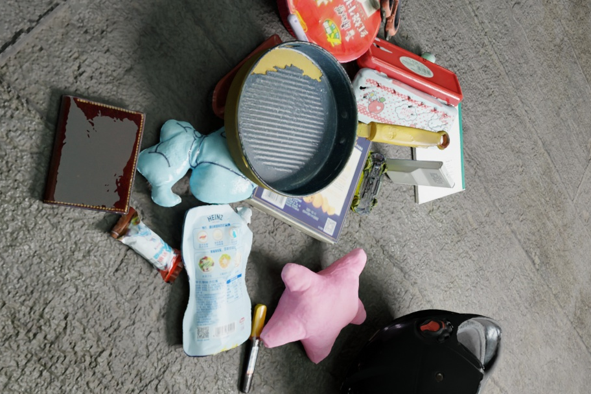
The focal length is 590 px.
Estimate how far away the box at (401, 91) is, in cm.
96.0
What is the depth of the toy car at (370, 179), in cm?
96.0
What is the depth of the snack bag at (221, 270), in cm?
76.8
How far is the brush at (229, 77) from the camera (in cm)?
78.5
